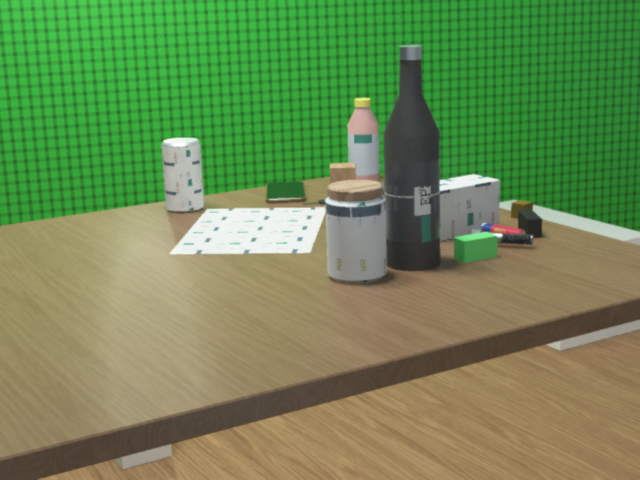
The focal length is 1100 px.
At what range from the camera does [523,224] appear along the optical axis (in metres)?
1.674

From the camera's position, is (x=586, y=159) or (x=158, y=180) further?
(x=586, y=159)

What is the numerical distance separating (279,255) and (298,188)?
0.437 metres

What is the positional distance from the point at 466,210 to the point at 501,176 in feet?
9.309

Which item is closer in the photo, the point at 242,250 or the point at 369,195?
the point at 369,195

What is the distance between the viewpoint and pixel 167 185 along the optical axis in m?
1.891

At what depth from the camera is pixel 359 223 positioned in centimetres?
142.8

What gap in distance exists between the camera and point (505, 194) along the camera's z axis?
4.471m

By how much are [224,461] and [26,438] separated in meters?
1.966

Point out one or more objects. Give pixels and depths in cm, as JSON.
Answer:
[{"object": "box", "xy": [467, 205], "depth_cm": 166.4}, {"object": "bottle", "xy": [364, 141], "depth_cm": 207.4}]

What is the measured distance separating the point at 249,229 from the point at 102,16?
2.347m

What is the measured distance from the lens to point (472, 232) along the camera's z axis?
63.47 inches

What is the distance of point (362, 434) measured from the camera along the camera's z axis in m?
3.072

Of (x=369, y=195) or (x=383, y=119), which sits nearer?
(x=369, y=195)

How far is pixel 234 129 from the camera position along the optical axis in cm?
410.5

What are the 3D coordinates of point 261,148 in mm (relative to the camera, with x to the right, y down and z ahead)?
(-221, -345, 4150)

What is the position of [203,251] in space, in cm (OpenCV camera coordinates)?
(-17.4, 1.7, 164.2)

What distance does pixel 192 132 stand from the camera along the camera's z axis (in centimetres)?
406.5
